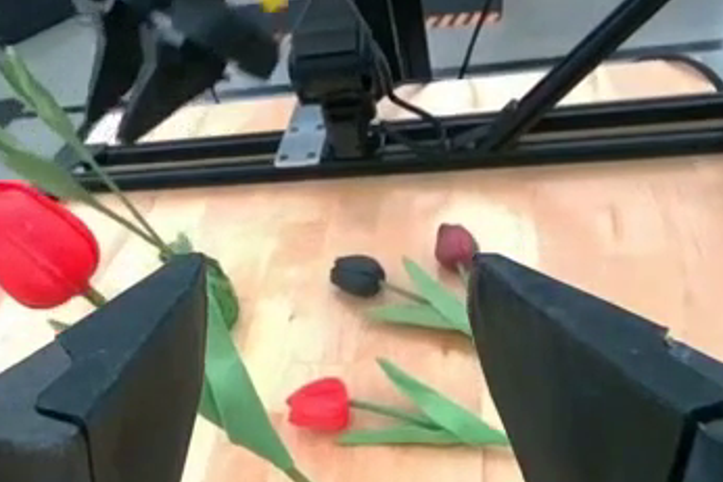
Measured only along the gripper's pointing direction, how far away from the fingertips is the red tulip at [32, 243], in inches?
4.0
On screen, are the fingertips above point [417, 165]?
No
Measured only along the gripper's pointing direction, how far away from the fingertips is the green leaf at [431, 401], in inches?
11.0
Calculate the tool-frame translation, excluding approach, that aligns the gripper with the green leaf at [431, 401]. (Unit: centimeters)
right: 9.2 and down: 24.1
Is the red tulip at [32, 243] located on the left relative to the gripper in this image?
Yes
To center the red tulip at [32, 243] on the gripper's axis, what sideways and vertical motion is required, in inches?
left: 3.5 and down: 1.6
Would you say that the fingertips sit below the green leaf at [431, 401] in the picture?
No
